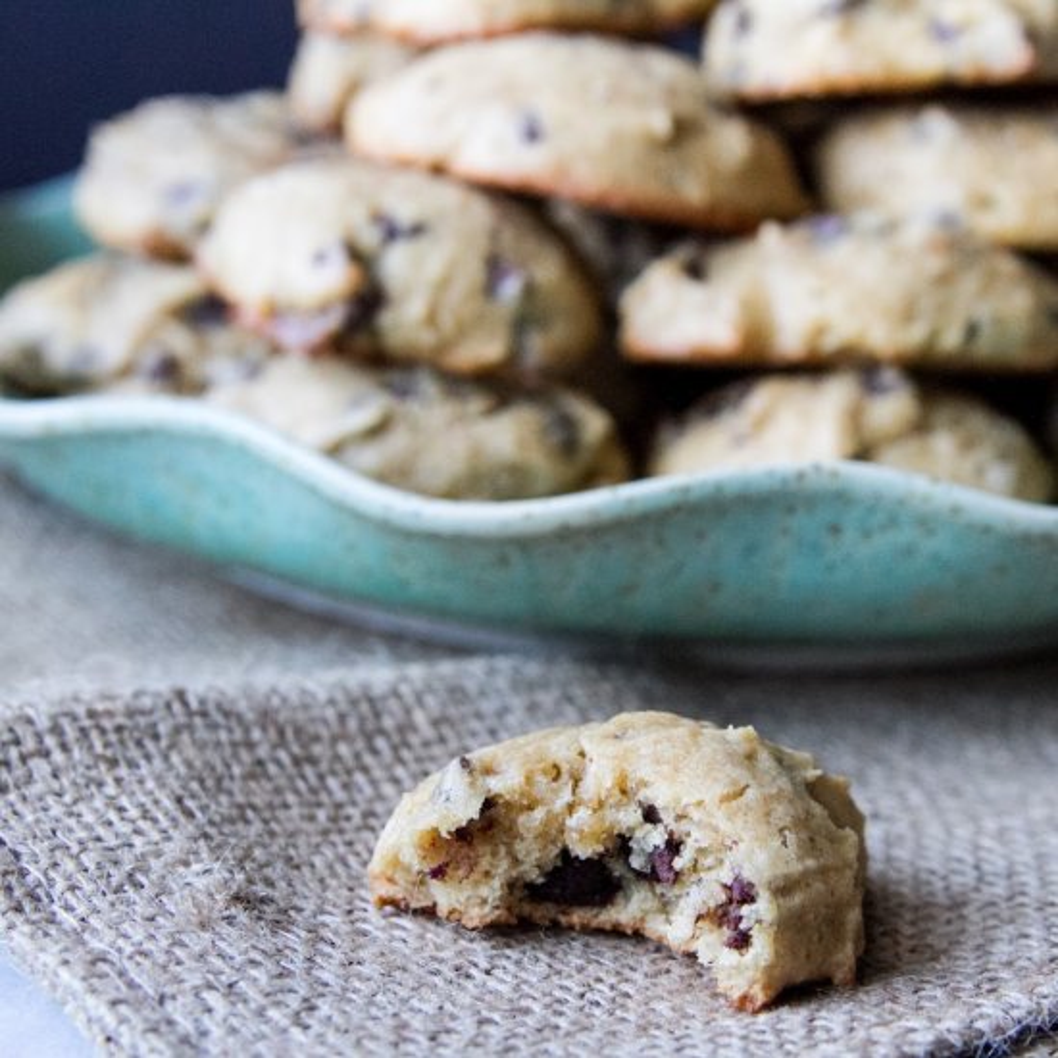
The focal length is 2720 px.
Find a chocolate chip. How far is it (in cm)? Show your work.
Location: (576, 883)
Edge pixels: (526, 887), (618, 881)
Size in the image = √((618 − 526)² + (887 − 881)²) = 92 px
Real size ≈ 1.1 cm
Distance from the camera = focal length × real size / size in the image = 2720 × 1.1 / 92 = 32.5 cm
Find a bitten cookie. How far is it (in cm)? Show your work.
Location: (643, 847)
Edge pixels: (393, 816), (862, 874)
Size in the image = √((862 − 393)² + (874 − 816)²) = 473 px
Real size ≈ 5.4 cm
Distance from the camera = focal length × real size / size in the image = 2720 × 5.4 / 473 = 31.1 cm
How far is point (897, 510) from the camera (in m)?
0.366
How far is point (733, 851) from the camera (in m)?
0.302
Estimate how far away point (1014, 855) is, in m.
0.340
